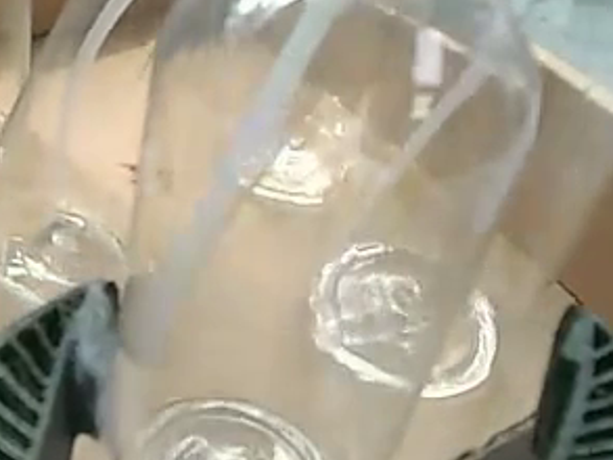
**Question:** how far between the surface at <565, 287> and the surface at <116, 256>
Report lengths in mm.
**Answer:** 95 mm

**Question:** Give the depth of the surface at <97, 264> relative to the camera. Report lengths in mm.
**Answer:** 183 mm

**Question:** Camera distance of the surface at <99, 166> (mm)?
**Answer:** 205 mm

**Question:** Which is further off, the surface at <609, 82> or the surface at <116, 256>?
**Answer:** The surface at <116, 256>

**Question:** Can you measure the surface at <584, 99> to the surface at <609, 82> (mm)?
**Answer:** 5 mm

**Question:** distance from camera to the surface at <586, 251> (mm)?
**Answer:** 203 mm

